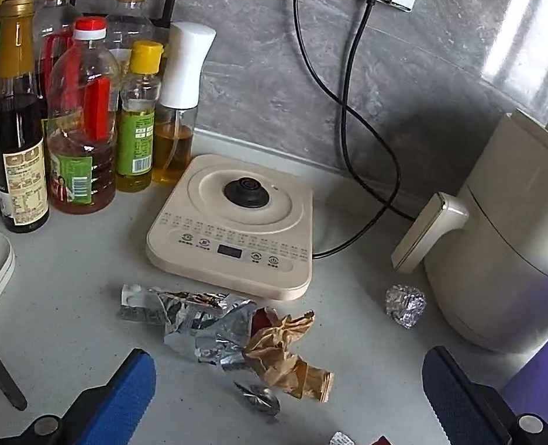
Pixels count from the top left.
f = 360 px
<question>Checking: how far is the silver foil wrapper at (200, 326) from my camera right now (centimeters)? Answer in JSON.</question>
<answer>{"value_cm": 24.7}</answer>
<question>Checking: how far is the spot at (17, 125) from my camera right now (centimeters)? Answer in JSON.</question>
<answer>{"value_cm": 26.4}</answer>
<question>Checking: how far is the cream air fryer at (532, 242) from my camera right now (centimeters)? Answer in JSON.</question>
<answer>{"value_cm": 28.9}</answer>
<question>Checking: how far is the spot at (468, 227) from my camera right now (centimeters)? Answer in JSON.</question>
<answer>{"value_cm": 36.5}</answer>
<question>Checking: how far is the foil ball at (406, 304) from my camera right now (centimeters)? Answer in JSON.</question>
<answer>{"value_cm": 35.3}</answer>
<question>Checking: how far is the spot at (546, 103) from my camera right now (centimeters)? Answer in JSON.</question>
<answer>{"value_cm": 40.2}</answer>
